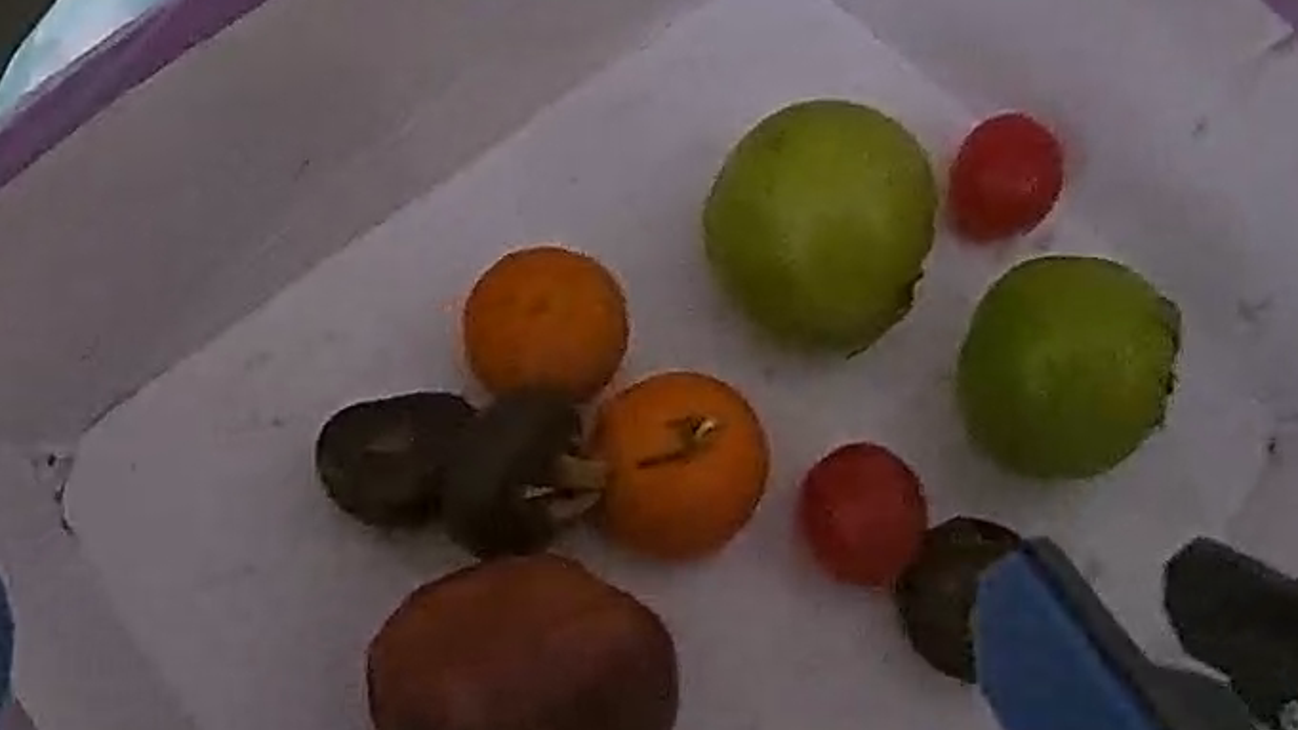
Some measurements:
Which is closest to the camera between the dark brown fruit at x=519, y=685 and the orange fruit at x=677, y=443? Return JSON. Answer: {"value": "dark brown fruit"}
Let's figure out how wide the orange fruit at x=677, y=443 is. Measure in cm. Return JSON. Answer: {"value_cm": 3.7}
